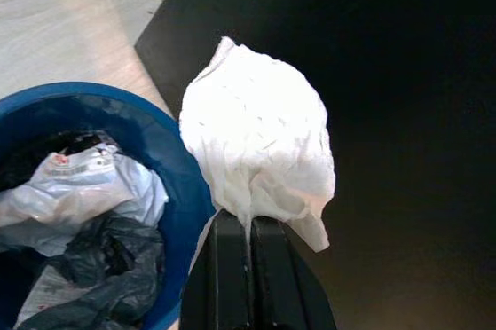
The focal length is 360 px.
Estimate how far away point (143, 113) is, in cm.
42.5
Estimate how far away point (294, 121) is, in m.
0.12
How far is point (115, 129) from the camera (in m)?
0.50
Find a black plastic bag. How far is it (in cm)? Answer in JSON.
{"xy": [98, 290], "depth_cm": 43.6}
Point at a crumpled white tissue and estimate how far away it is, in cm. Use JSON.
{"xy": [259, 140], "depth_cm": 11.2}
